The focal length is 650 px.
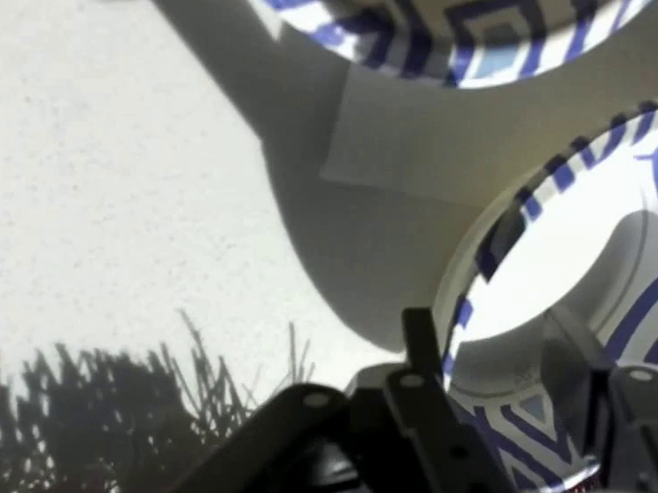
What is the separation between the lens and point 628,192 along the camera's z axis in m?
0.204

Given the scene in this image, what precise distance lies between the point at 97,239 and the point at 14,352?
0.035m

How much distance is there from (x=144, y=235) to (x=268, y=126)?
1.61 inches

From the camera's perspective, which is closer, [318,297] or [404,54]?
[404,54]

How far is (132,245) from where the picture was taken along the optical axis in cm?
16.4

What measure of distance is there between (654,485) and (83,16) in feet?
0.446

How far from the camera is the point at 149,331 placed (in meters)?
0.176

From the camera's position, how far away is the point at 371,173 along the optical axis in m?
0.182

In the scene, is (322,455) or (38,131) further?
(38,131)

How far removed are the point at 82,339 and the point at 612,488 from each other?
12.9cm

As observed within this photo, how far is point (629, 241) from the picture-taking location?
217 mm

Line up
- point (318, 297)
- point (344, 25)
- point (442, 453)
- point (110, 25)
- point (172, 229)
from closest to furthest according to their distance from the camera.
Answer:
point (442, 453) → point (344, 25) → point (110, 25) → point (172, 229) → point (318, 297)

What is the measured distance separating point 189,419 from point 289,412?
0.088 metres

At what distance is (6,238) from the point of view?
152mm

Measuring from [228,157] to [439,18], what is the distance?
0.061 meters

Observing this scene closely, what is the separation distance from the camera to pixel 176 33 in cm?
14.7

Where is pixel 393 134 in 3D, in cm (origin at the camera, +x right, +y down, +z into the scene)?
(1.8, -3.1, 18.0)

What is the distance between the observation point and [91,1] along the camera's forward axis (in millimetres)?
139

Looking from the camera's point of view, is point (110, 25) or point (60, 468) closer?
point (110, 25)

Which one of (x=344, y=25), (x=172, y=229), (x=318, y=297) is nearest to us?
(x=344, y=25)

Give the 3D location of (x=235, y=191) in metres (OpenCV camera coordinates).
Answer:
(-0.024, -0.014, 0.168)

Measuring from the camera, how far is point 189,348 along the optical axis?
7.22 inches

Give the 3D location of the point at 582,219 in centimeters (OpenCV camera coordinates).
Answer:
(8.3, -0.9, 20.9)
